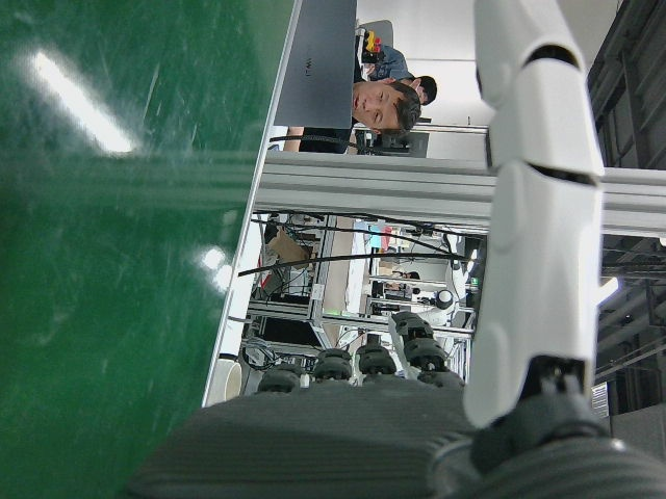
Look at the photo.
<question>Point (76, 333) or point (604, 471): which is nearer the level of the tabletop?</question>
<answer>Point (76, 333)</answer>
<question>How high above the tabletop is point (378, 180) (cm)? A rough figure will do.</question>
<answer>Roughly 8 cm</answer>
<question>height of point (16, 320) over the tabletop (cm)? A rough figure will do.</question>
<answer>Roughly 0 cm</answer>
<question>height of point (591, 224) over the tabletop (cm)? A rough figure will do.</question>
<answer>Roughly 14 cm</answer>
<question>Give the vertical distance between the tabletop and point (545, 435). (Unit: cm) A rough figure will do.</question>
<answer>Roughly 13 cm</answer>
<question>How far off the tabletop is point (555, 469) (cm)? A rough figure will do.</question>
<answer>Roughly 13 cm</answer>
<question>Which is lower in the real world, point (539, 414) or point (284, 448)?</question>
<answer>Point (284, 448)</answer>
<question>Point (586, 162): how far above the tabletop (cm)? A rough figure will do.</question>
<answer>Roughly 14 cm</answer>
